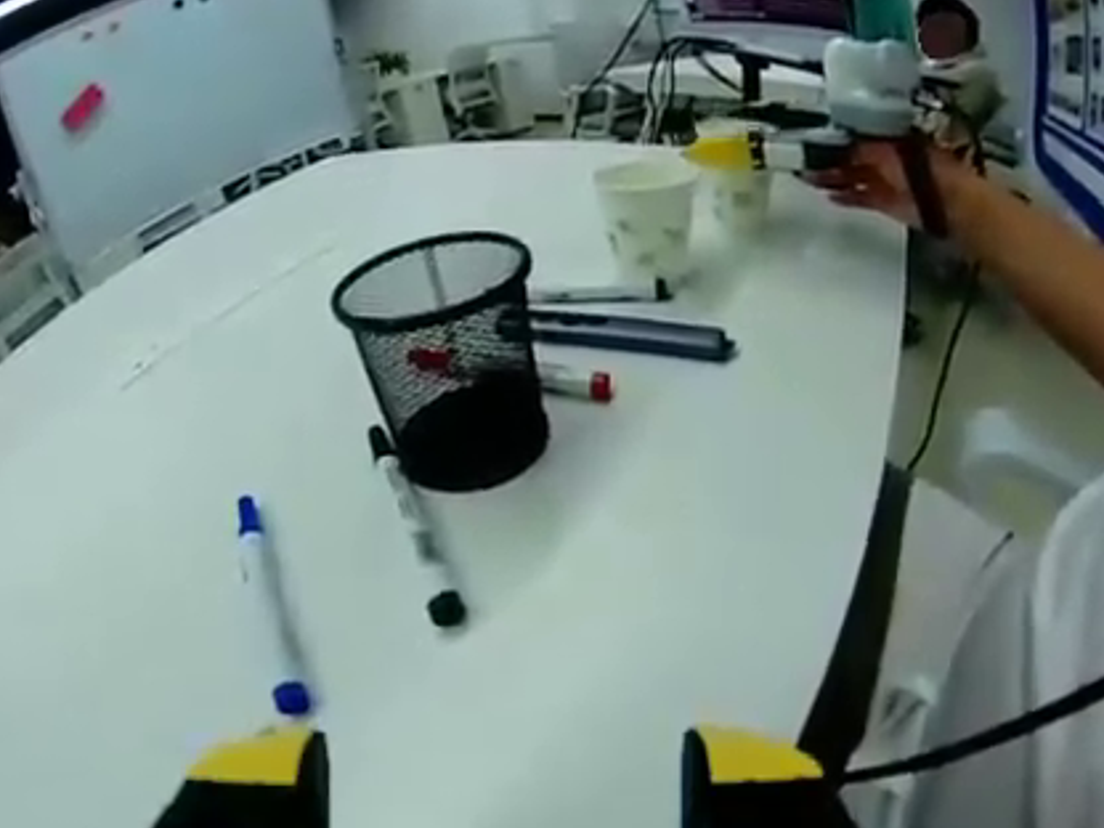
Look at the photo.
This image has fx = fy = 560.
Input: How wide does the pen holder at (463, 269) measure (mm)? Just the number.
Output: 73
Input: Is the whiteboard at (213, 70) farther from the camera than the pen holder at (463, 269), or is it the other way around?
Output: whiteboard
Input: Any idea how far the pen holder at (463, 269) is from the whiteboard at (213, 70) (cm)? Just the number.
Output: 131.0
